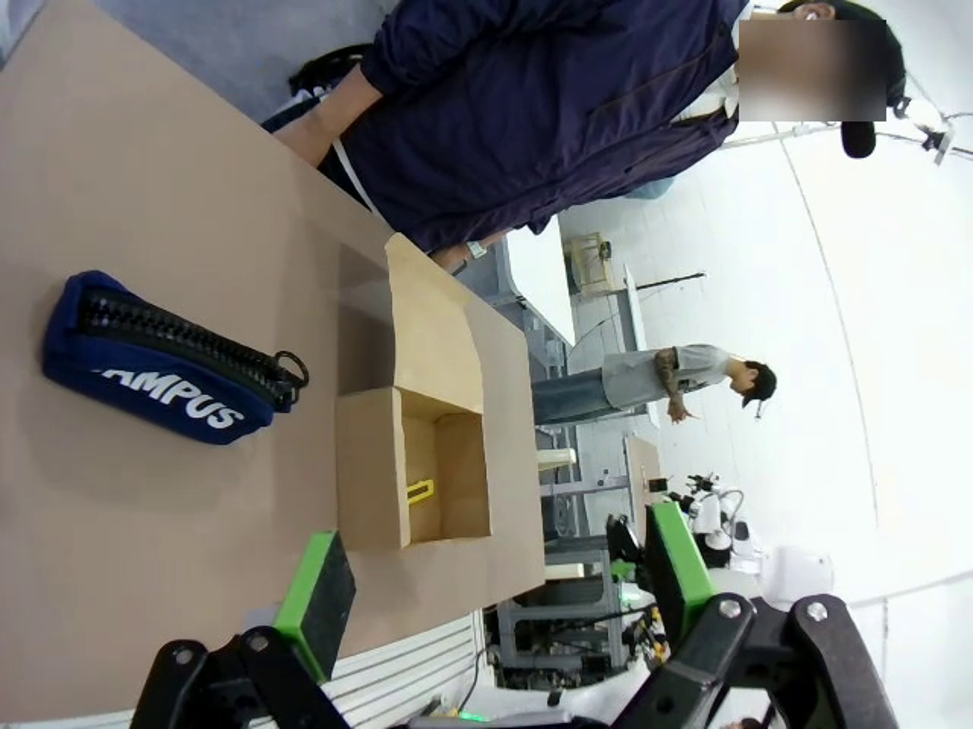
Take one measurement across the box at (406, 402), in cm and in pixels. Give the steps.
Physical size ≈ 41.7 cm
Endpoints: (396, 236), (416, 542)
Size in the image = √((416 - 396)² + (542 - 236)²) = 307 px
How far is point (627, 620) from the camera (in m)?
2.43
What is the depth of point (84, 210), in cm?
35.1
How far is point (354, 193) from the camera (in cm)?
80.9
